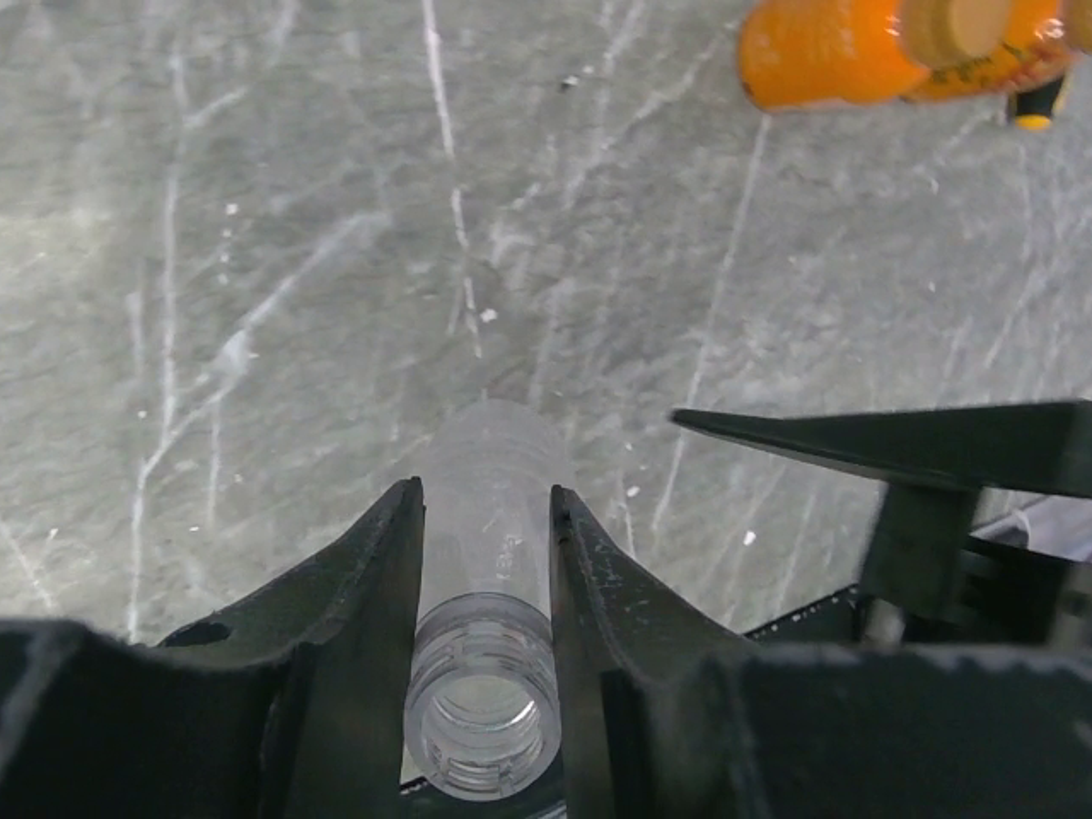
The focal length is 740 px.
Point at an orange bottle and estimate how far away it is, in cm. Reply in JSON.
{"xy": [847, 52], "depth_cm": 33.8}
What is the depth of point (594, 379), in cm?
40.8
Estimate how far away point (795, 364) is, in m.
0.471
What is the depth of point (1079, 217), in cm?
56.4
